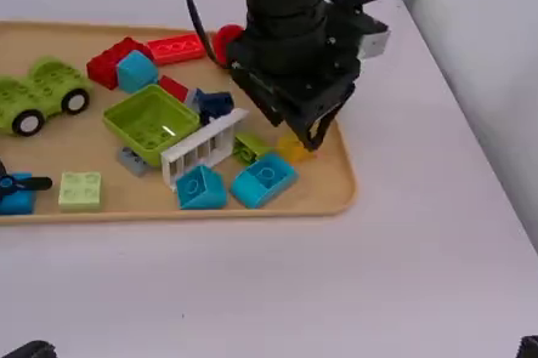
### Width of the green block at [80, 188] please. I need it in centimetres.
3.2cm

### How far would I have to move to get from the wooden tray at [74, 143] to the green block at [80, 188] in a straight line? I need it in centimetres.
7.2cm

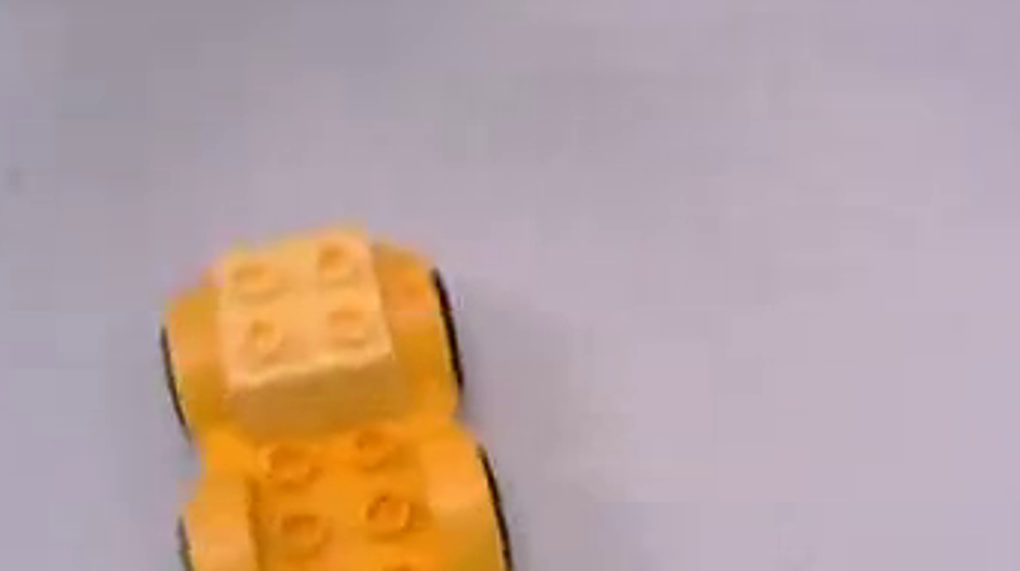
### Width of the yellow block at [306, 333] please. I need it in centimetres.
4.0cm

